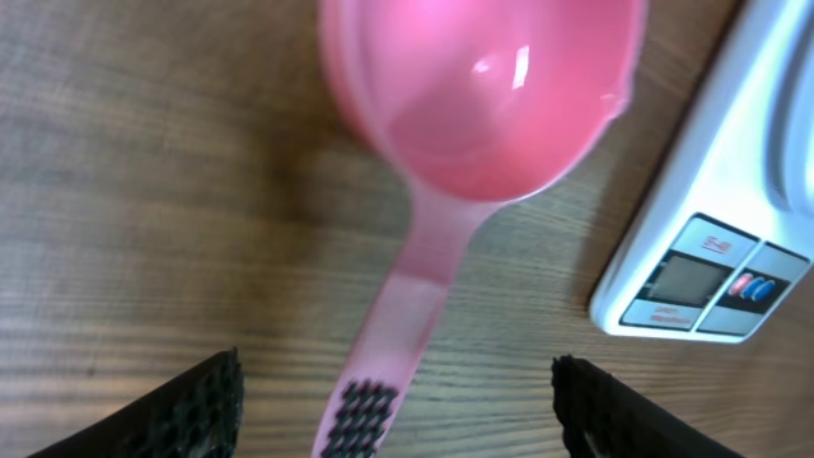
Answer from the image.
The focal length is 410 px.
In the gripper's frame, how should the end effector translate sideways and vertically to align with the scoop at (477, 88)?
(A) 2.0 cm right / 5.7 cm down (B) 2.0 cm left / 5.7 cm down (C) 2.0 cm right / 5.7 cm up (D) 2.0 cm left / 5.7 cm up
(C) 2.0 cm right / 5.7 cm up
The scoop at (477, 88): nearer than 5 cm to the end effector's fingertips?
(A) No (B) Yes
(A) No
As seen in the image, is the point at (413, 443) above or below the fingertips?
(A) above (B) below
(B) below
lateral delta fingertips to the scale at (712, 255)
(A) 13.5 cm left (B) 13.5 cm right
(B) 13.5 cm right
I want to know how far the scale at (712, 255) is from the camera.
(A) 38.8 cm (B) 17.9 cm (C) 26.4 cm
(B) 17.9 cm
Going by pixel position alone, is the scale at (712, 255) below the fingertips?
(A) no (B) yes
(A) no
